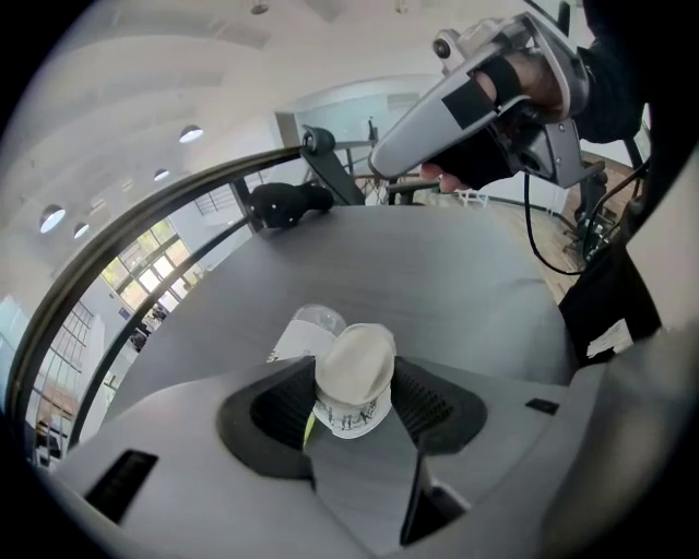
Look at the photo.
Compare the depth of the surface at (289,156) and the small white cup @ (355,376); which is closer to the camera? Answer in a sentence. Between the surface at (289,156) and the small white cup @ (355,376), the one closer to the camera is the small white cup @ (355,376).
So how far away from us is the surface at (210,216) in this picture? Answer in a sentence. The surface at (210,216) appears at a camera distance of 167.2 inches.
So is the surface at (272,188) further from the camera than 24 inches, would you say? No
